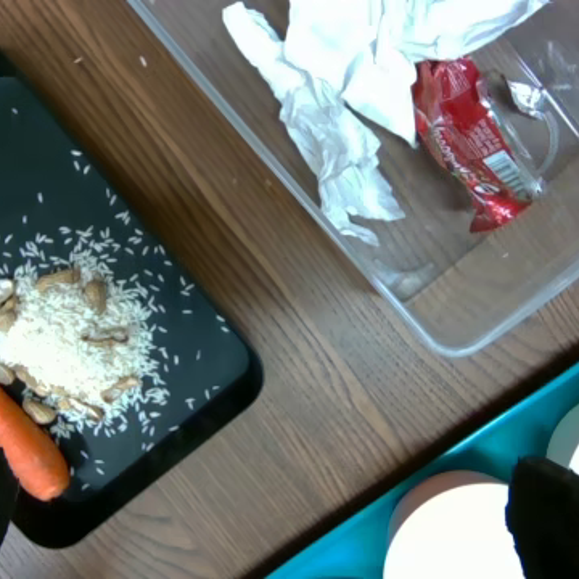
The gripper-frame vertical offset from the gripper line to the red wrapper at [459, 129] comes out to 0.022 m up.
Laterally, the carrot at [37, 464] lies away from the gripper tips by 0.141 m to the left.
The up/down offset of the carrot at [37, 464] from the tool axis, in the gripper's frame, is 0.169 m down.
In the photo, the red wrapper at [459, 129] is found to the right of the gripper.
